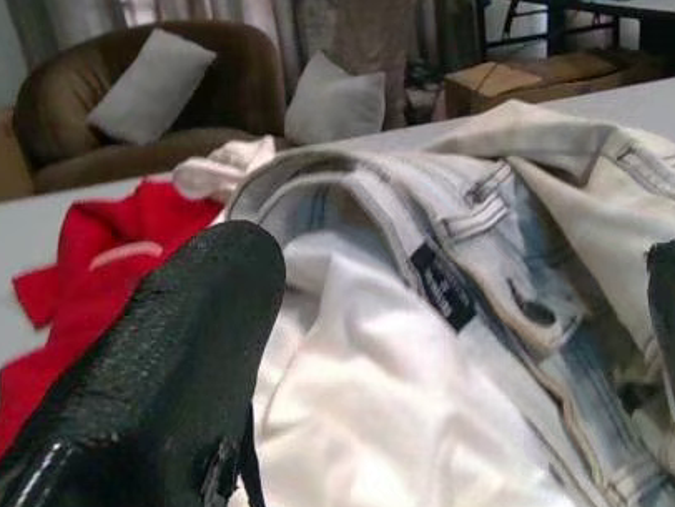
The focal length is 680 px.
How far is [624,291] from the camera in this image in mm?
240

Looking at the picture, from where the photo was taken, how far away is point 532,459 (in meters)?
0.20

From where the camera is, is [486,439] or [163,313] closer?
[163,313]

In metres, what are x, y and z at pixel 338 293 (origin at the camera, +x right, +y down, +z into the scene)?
(0.001, 0.014, 0.233)

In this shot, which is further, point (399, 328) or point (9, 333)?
point (9, 333)

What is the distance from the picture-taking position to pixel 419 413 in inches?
8.11

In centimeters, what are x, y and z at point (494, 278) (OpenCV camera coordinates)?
(6.4, 1.0, 27.1)

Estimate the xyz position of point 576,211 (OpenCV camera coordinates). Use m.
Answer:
(0.097, -0.017, 0.264)

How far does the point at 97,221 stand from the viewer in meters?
0.50

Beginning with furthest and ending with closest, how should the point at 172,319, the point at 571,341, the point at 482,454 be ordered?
the point at 571,341
the point at 482,454
the point at 172,319

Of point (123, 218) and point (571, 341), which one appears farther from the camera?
point (123, 218)

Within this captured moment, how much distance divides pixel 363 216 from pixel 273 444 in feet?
0.30

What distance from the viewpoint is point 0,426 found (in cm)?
30.8

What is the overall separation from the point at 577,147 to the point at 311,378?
166 mm

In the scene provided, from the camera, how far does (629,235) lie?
24.6 centimetres

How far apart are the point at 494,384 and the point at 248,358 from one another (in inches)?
6.24

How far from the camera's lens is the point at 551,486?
195mm

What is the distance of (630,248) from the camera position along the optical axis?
24.3cm

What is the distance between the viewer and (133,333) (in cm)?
7.1

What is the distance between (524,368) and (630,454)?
1.91 inches

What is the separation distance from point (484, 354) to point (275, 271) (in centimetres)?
17.4

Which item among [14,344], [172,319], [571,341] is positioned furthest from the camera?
[14,344]
